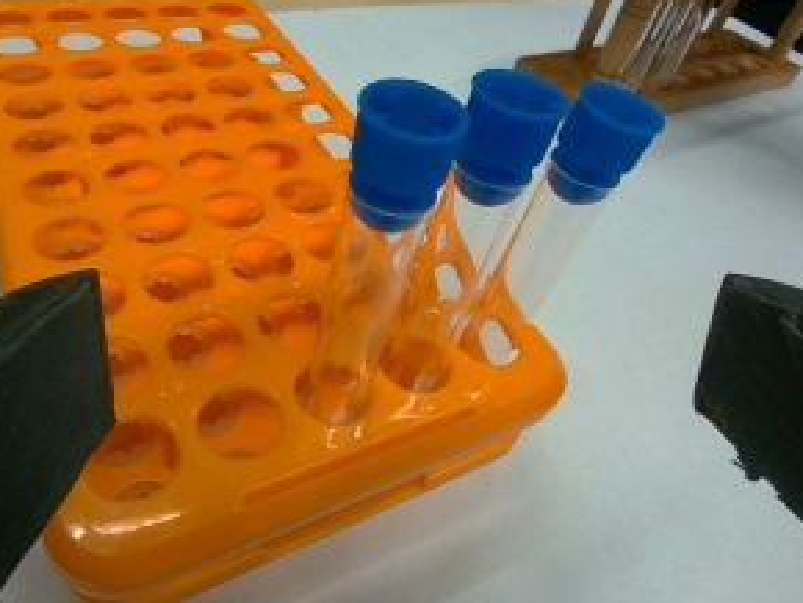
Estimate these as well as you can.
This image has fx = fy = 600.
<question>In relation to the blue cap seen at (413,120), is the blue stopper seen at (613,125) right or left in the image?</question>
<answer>Right.</answer>
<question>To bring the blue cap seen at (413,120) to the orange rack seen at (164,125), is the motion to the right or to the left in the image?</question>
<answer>Left.</answer>
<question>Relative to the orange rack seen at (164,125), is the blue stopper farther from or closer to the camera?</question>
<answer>Closer.</answer>
